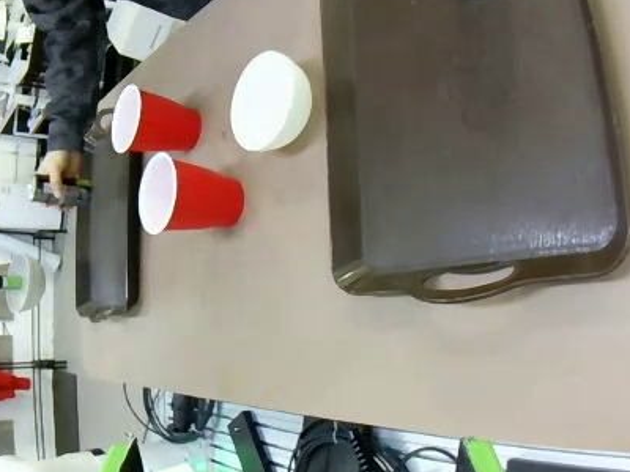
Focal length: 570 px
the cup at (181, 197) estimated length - 13.2 cm
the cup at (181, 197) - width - 7.7 cm
